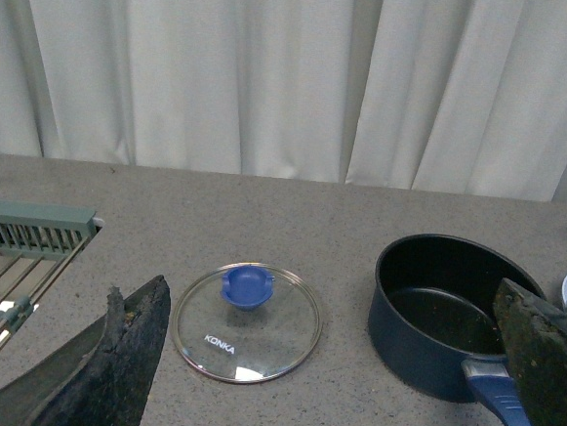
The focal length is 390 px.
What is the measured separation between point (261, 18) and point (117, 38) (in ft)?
0.802

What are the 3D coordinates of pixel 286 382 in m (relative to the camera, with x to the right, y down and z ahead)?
(0.003, 0.167, 0.382)

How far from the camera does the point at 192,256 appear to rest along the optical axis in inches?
21.18

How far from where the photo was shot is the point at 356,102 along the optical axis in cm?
65.3

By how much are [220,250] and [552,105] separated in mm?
576

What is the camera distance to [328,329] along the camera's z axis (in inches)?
17.32

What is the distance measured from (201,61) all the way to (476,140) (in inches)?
18.84

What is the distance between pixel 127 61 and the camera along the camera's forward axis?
0.661 metres

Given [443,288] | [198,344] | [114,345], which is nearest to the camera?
[114,345]

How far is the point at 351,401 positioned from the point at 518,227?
45.5cm

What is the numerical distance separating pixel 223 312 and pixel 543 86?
594 mm

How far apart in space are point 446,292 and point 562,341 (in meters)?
0.445

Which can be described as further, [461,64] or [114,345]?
[461,64]

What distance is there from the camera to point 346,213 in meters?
0.646

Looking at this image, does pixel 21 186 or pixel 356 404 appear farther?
pixel 21 186

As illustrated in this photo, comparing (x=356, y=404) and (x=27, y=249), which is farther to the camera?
(x=27, y=249)

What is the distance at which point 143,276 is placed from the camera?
504 mm

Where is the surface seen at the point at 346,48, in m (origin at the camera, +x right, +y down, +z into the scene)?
(0.097, -0.251, 0.593)

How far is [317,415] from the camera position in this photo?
13.95 inches

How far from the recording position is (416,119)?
2.178ft

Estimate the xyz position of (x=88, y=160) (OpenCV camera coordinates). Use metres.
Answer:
(-0.378, -0.101, 0.763)

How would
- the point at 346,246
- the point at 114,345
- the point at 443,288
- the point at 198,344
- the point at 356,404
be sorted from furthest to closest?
1. the point at 346,246
2. the point at 443,288
3. the point at 198,344
4. the point at 356,404
5. the point at 114,345

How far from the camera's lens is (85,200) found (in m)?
0.649
